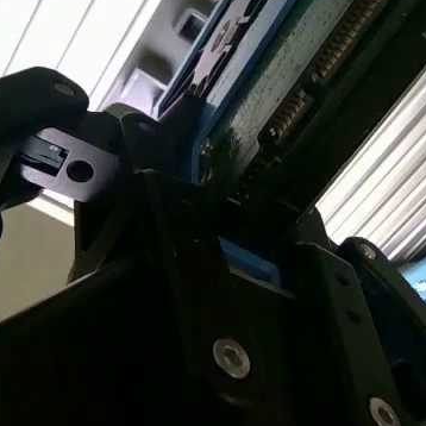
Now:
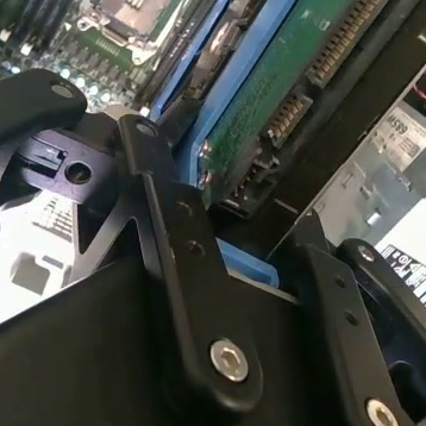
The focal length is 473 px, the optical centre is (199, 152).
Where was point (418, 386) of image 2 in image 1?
on the gripper
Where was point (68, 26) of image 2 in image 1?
out of view
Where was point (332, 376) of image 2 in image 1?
on the gripper
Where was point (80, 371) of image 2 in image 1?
on the gripper
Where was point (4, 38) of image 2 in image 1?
out of view
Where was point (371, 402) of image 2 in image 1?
on the gripper
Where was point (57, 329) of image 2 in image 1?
on the gripper
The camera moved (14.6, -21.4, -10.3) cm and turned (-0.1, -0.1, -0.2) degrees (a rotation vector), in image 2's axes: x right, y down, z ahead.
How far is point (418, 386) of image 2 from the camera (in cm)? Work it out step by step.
Match in image 1: it moves with the camera, so can't triangulate
Depth by eye: about 9.6 cm
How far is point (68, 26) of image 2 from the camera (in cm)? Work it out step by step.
Match in image 1: out of view, so can't triangulate
Depth by eye: about 42.3 cm
